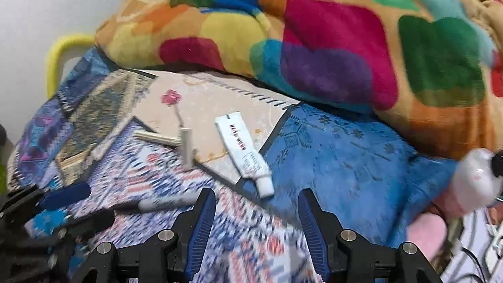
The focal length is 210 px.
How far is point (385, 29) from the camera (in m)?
0.205
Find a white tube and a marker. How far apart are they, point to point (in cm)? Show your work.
White tube: pixel (244, 154), depth ~ 20.5 cm
Marker: pixel (157, 204), depth ~ 19.3 cm
Offset across the image ~ 10.2 cm
Depth offset = 20.5 - 19.3 = 1.2 cm
Total distance = sqrt(offset across the image**2 + depth offset**2) = sqrt(10.2**2 + 1.2**2) = 10.3 cm
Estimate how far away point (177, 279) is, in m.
0.063
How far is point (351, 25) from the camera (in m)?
0.217
